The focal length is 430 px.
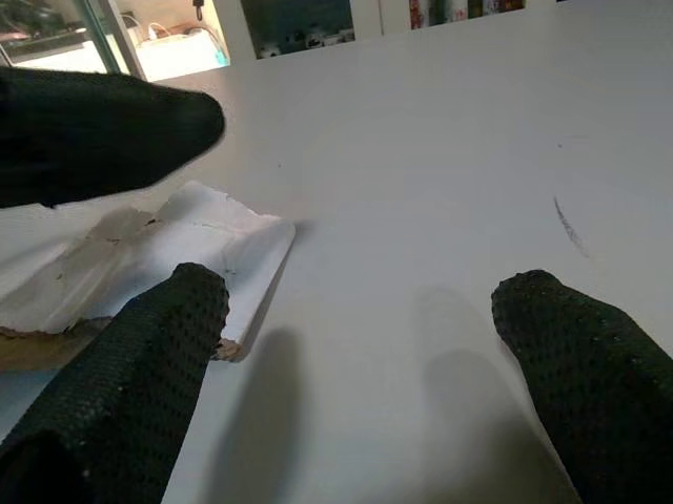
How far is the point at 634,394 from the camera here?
0.062 metres

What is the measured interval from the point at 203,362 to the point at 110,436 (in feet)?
0.096

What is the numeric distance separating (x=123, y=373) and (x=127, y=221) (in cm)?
16.0

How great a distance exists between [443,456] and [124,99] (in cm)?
11.4

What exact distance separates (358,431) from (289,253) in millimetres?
90

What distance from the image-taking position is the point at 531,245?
0.484 feet

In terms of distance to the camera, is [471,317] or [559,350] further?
[471,317]

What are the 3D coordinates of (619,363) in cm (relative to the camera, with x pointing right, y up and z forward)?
(4.3, -1.8, 6.4)

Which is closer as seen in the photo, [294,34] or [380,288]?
[380,288]

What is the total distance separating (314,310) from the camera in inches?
5.66

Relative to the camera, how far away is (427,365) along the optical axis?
115 mm

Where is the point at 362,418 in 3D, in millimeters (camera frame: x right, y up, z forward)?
(7, -43, 106)

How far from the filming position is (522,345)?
8.9 centimetres

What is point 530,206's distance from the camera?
16.5cm

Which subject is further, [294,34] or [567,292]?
[294,34]

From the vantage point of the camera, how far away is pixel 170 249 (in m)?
0.174

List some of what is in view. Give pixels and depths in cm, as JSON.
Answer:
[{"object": "scrap", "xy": [158, 257], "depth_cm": 17.1}]

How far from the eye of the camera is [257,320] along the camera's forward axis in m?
0.146
